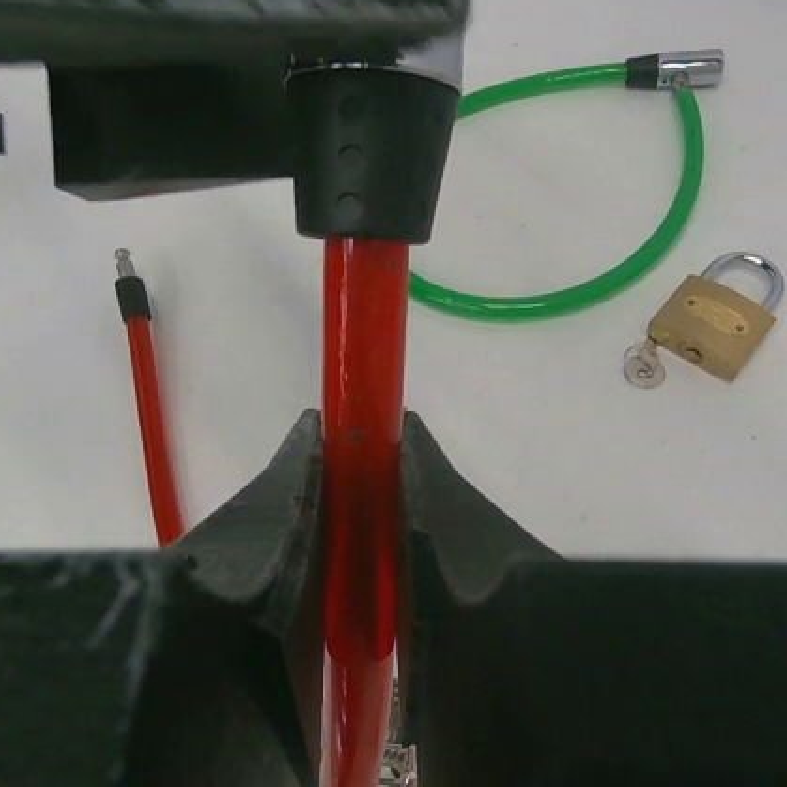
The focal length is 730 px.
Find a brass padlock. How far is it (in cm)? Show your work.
Location: (709, 325)
Endpoints: (685, 283), (763, 339)
Size in the image = √((763 − 685)² + (339 − 283)²) = 96 px
Physical size ≈ 4.6 cm
Depth = focal length × physical size ÷ size in the image = 730 × 4.6 ÷ 96 = 35.0 cm
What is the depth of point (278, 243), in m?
0.456
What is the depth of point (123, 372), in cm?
41.9
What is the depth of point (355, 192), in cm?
9.7
